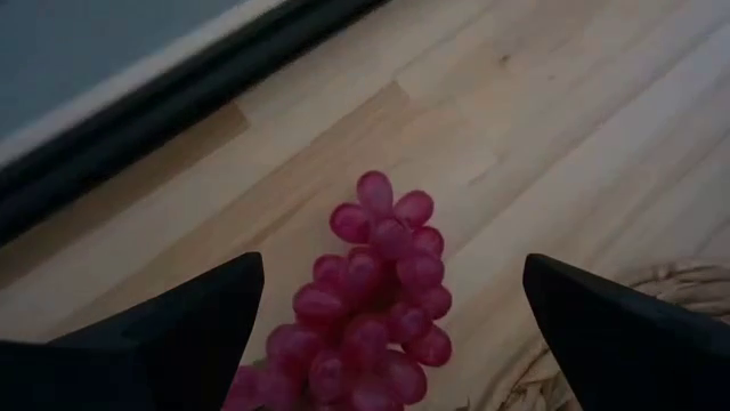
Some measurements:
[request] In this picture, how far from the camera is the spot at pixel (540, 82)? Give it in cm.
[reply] 22.1 centimeters or so.
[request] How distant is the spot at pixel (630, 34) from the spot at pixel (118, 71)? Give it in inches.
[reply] I get 11.7 inches.
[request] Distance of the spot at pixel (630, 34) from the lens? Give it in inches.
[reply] Roughly 9.3 inches.
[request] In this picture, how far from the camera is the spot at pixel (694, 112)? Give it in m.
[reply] It's roughly 0.236 meters from the lens.
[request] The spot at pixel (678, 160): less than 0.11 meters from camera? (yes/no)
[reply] no
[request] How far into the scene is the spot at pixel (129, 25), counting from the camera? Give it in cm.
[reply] Approximately 18.0 centimeters.
